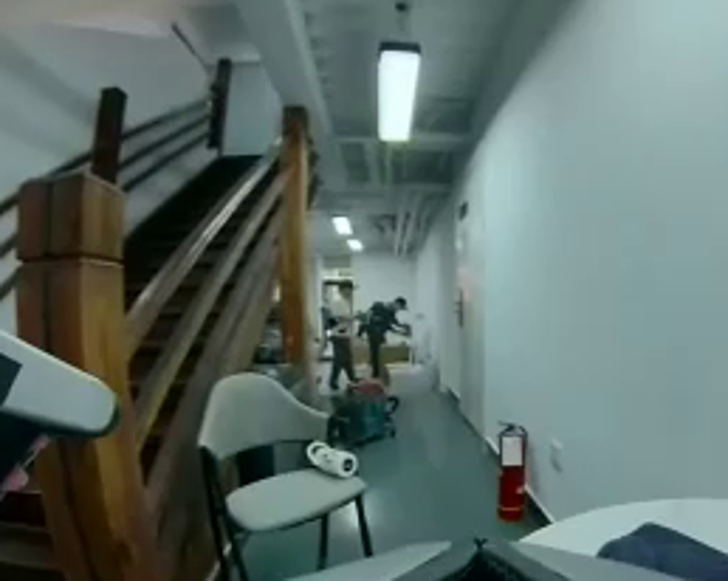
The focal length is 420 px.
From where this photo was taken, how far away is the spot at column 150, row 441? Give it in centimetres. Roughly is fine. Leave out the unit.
116
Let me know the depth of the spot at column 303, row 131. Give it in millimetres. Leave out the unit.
2855
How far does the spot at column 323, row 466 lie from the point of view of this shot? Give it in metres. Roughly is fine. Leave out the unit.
1.44
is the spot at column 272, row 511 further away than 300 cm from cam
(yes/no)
No.
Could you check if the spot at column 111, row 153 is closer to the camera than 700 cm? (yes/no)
Yes.
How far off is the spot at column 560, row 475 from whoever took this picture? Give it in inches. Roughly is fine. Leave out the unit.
56
